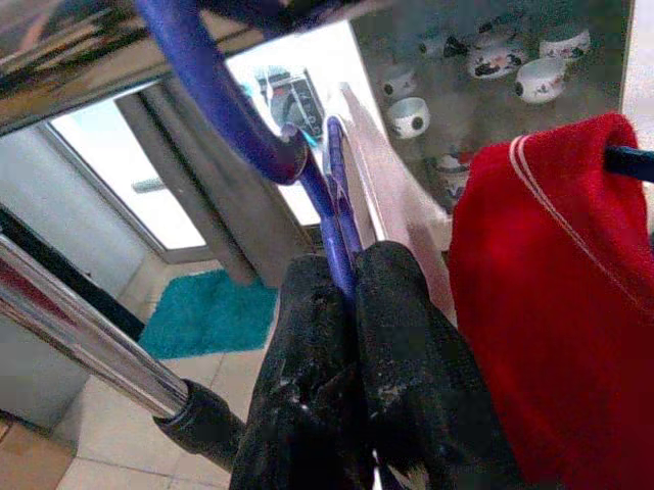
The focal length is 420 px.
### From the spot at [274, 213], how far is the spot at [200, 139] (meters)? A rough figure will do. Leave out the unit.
0.27

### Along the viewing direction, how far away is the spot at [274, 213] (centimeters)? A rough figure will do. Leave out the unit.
107

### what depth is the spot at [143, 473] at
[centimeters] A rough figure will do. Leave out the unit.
100

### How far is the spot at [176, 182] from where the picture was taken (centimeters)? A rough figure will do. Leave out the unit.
98

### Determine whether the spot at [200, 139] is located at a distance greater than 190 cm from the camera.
No.

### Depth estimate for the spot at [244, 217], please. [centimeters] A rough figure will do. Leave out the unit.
105

